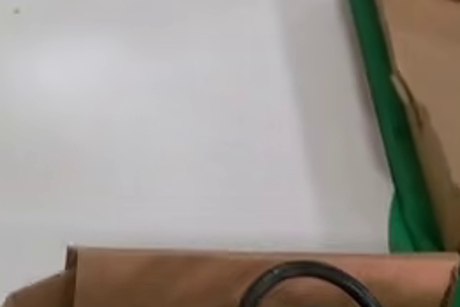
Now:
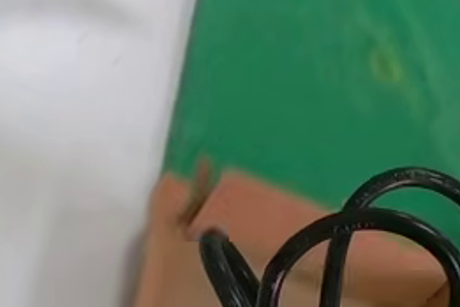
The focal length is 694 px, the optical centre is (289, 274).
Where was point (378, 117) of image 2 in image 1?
out of view
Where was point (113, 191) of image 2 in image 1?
out of view
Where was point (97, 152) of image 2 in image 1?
out of view
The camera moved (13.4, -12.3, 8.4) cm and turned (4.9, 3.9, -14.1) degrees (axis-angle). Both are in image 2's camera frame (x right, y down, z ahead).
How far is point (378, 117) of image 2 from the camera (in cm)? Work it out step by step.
Same point in image 1: out of view, so can't triangulate
Depth ≈ 56.7 cm
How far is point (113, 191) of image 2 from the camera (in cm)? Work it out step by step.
Same point in image 1: out of view, so can't triangulate
Depth ≈ 41.6 cm
